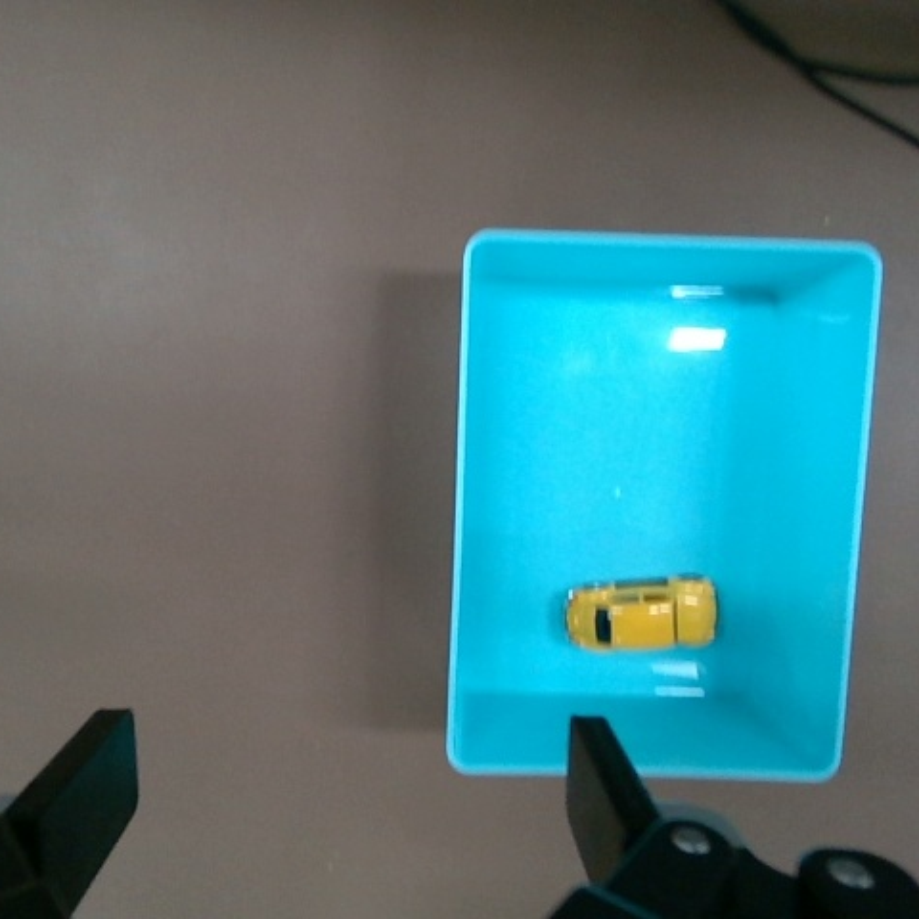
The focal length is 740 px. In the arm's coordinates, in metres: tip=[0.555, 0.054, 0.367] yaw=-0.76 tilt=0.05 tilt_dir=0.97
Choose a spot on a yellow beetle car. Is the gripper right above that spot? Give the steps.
Yellow beetle car: pixel (651, 613)
Where the gripper would land: (391, 513)
Gap right in the image ≈ 0.179 m
Gap up in the image ≈ -0.067 m
Image right, in the arm's axes = (cos(yaw), sin(yaw)) = (cos(-0.76), sin(-0.76)) = (0.725, -0.689)
Image up, in the arm's axes = (-sin(yaw), cos(yaw)) = (0.689, 0.725)
Move = gap right * image right + gap up * image up = 0.179 * (0.725, -0.689) + (-0.067) * (0.689, 0.725) = (0.084, -0.172) m
New position = tip + move = (0.555, 0.054) + (0.084, -0.172) = (0.639, -0.118) m
Length of the move = sqrt(0.084^2 + (-0.172)^2) = 0.191 m
Lined up (within 0.02 m)? 0.191 >= 0.02, so no
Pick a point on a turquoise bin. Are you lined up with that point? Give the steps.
Turquoise bin: pixel (663, 420)
Where the gripper would land: (391, 513)
Gap right in the image ≈ 0.195 m
Gap up in the image ≈ 0.066 m
Image right, in the arm's axes = (cos(yaw), sin(yaw)) = (cos(-0.76), sin(-0.76)) = (0.725, -0.689)
Image up, in the arm's axes = (-sin(yaw), cos(yaw)) = (0.689, 0.725)
Move = gap right * image right + gap up * image up = 0.195 * (0.725, -0.689) + 0.066 * (0.689, 0.725) = (0.187, -0.087) m
New position = tip + move = (0.555, 0.054) + (0.187, -0.087) = (0.742, -0.033) m
Length of the move = sqrt(0.187^2 + (-0.087)^2) = 0.206 m
Lined up (within 0.02 m)? 0.206 >= 0.02, so no
